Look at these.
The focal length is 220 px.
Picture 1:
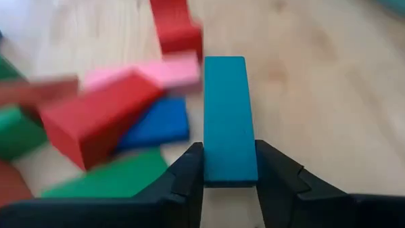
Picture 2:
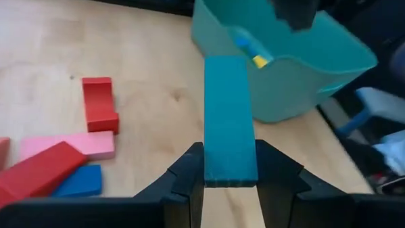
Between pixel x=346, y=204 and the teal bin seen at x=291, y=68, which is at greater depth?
The teal bin seen at x=291, y=68 is deeper.
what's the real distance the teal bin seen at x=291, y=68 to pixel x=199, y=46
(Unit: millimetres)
Looks like 187 millimeters.
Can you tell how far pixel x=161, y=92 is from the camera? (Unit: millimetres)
Roughly 302 millimeters.
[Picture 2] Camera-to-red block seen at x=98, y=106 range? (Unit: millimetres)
Roughly 237 millimeters.
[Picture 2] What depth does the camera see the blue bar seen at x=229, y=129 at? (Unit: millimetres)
Around 105 millimeters.
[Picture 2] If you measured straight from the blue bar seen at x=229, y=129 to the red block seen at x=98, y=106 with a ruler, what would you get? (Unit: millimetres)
They're about 182 millimeters apart.
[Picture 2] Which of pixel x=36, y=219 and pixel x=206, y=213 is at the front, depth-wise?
Pixel x=36, y=219, by the look of it.
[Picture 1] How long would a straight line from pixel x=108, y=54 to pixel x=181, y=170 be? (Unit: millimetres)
I'd say 141 millimeters.
